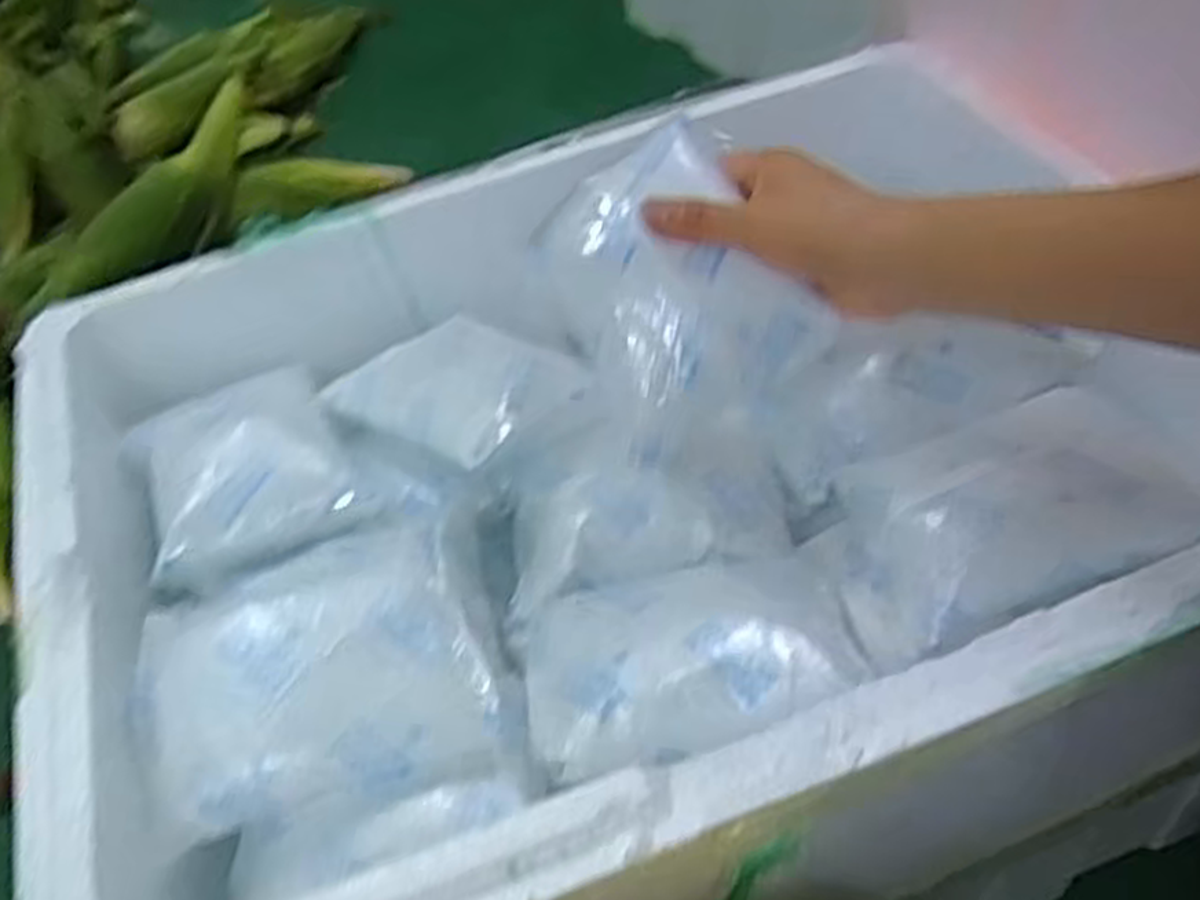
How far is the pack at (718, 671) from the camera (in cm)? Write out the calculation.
Edges: (527, 697), (846, 620)
Real size ≈ 14.7 cm
Apparent size = √((846 − 527)² + (697 − 620)²) = 328 px
Focal length ≈ 1090 px
Depth = focal length × real size ÷ apparent size = 1090 × 14.7 ÷ 328 = 48.9 cm
